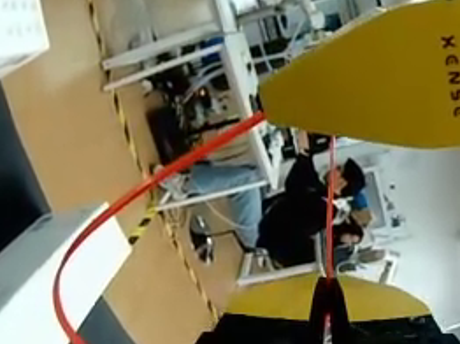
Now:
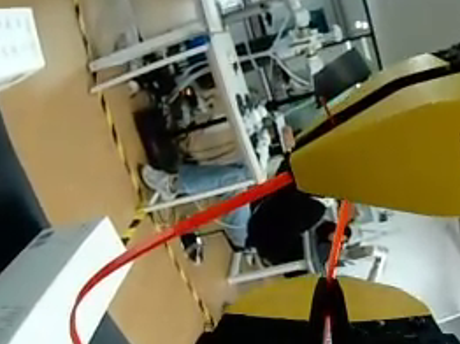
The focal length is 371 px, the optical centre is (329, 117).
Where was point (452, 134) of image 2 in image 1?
[433, 39]
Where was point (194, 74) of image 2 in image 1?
[208, 75]
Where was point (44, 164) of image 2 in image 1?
[55, 159]
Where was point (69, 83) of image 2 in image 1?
[81, 79]
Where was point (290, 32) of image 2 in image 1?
[305, 35]
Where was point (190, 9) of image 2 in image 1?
[204, 11]
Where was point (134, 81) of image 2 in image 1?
[147, 80]
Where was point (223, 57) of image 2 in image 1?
[237, 57]
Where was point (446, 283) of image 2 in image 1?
[458, 290]
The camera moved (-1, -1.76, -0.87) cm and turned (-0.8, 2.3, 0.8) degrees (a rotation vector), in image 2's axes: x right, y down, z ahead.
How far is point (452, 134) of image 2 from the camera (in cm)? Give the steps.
Match in image 1: (433, 39)
Lens distortion: too large to triangulate
Estimated depth ≈ 7.1 cm
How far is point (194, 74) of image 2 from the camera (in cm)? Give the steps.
Match in image 1: (208, 75)
Lens distortion: too large to triangulate
Estimated depth ≈ 281.9 cm
